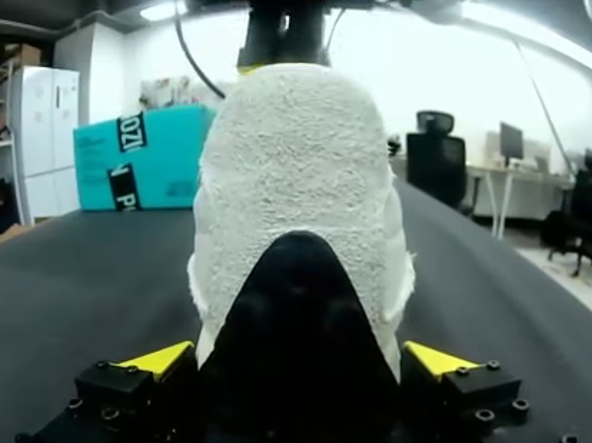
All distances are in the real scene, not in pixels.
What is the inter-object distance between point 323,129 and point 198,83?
11.771 ft

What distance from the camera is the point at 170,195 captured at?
1.444ft

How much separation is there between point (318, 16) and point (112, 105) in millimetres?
3785

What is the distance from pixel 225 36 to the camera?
2936 millimetres

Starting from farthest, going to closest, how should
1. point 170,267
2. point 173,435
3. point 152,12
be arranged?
point 152,12 → point 170,267 → point 173,435

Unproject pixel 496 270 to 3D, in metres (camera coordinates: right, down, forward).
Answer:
(0.177, 0.040, 0.221)

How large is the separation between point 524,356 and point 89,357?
0.230 meters

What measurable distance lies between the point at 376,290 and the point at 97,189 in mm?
539

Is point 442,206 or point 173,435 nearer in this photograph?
point 173,435

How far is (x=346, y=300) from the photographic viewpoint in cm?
6.5

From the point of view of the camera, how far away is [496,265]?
235 millimetres

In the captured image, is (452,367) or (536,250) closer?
(452,367)

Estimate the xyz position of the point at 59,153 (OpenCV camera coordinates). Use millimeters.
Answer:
(-2433, -750, 2357)

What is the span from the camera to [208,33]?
2942mm

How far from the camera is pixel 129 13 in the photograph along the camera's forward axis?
2636mm

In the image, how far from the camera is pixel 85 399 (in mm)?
49

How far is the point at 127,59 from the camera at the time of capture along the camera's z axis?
305.2 cm

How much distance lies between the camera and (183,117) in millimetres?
405

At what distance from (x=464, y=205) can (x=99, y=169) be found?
2.220m

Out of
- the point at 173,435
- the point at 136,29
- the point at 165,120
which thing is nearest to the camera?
the point at 173,435

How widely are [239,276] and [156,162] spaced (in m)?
0.422

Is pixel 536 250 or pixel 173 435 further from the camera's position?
pixel 536 250

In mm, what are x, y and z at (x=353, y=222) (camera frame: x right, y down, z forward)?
(14, 0, 72)
